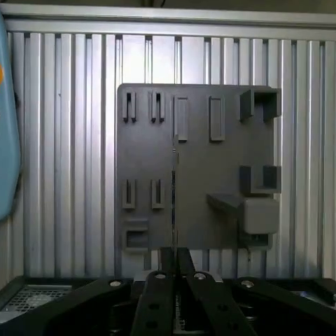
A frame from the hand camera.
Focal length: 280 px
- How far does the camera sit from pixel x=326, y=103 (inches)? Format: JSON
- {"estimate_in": 15.4}
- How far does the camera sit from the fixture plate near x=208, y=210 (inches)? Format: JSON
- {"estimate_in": 14.4}
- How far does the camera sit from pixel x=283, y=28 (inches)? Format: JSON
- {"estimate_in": 15.3}
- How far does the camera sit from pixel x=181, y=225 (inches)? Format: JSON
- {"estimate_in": 14.3}
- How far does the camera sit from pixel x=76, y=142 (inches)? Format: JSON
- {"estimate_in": 14.0}
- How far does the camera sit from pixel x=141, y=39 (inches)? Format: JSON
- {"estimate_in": 14.4}
